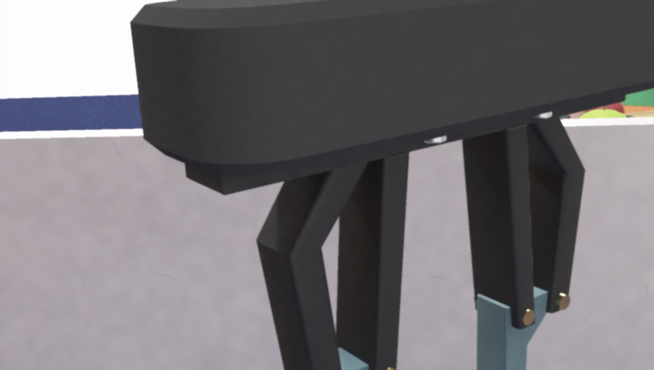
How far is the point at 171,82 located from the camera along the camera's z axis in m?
0.15

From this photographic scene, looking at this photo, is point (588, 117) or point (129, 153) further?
point (588, 117)

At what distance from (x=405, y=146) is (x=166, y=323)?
458 millimetres

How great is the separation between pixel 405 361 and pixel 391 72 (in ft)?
1.49

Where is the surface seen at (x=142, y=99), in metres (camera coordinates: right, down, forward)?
(-0.037, -0.017, 0.161)

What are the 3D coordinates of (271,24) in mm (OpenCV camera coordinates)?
(-10, -28, 136)

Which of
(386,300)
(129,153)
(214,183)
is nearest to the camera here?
(214,183)

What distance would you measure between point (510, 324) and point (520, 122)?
0.188 ft

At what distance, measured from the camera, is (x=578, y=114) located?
1055 millimetres

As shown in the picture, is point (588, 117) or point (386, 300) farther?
point (588, 117)

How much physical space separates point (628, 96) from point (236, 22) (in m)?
1.12

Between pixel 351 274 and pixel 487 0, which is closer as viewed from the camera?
pixel 487 0

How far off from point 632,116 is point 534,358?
51.8cm

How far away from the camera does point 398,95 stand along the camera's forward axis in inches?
6.08

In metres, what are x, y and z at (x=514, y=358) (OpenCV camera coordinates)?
(0.053, 0.049, 0.222)

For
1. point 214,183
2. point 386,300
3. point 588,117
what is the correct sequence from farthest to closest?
point 588,117
point 386,300
point 214,183

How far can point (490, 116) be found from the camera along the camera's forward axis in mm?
170

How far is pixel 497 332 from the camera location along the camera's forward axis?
0.22 m

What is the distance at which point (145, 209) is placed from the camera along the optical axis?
0.57 m

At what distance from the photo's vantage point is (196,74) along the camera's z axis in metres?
0.14

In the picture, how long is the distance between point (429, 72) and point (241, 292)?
0.45 metres

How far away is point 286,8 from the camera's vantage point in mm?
139

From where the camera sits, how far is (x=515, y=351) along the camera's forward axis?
22.2cm
